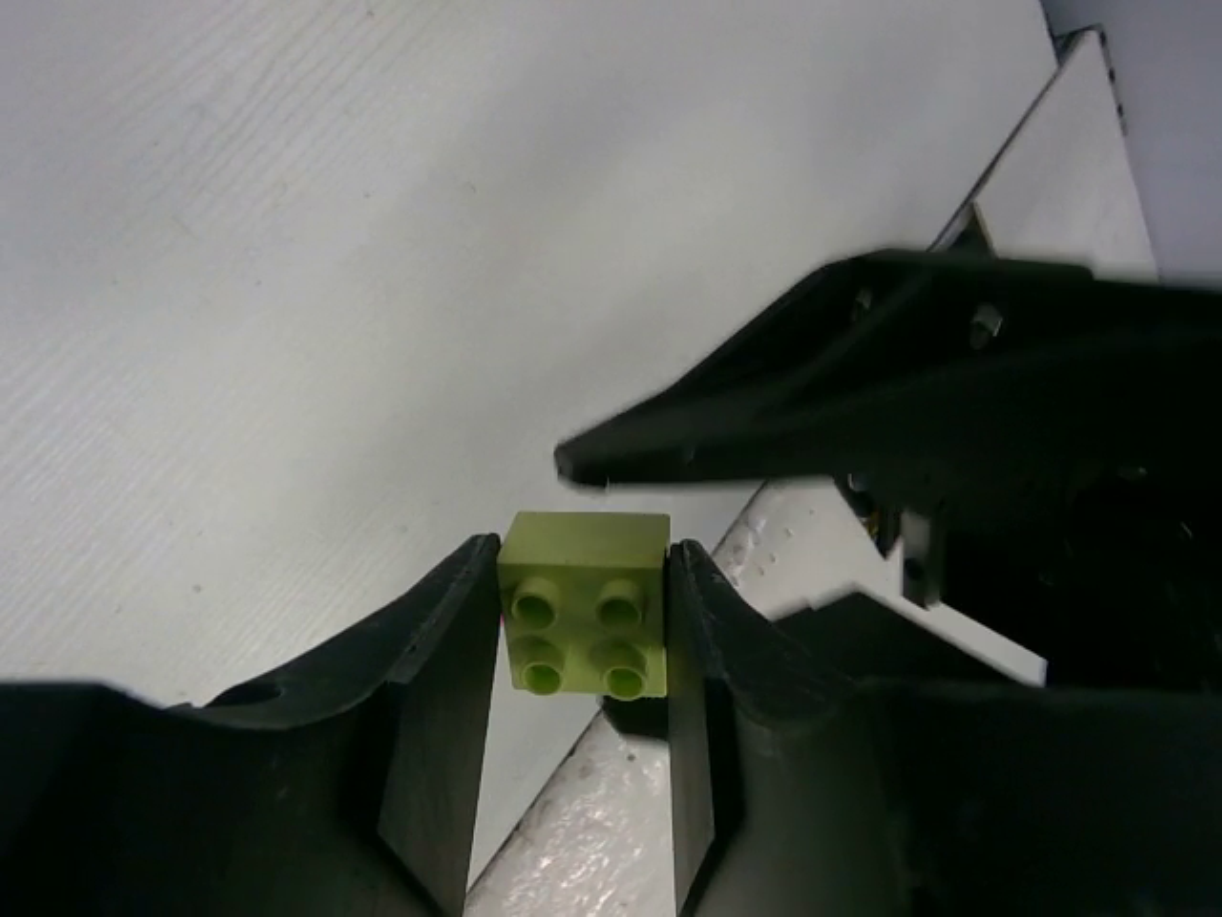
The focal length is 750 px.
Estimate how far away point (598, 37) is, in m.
0.31
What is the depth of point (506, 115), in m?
0.30
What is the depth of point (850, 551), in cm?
47.4
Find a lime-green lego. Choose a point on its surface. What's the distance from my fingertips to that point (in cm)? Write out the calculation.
Where the fingertips would meet: pixel (575, 555), depth ≈ 14.9 cm
Lime-green lego: pixel (579, 572), depth ≈ 13.0 cm
Forward = object depth - fingertip depth = 13.0 - 14.9 = -1.9 cm
Right of the fingertips ≈ 0.1 cm
Down from the fingertips ≈ 0.1 cm
Total distance = sqrt(forward^2 + right^2 + down^2) = sqrt((-1.9)^2 + 0.1^2 + 0.1^2) = 1.9 cm
